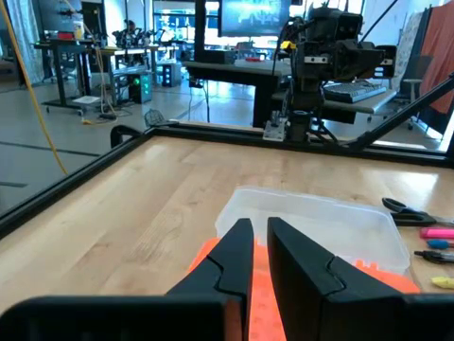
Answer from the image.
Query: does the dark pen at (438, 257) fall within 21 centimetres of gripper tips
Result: no
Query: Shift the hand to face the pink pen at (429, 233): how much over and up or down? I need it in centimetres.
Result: Correction is 27.4 centimetres to the right and 17.2 centimetres down.
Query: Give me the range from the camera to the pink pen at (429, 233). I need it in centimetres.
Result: The camera is 43.2 centimetres from the pink pen at (429, 233).
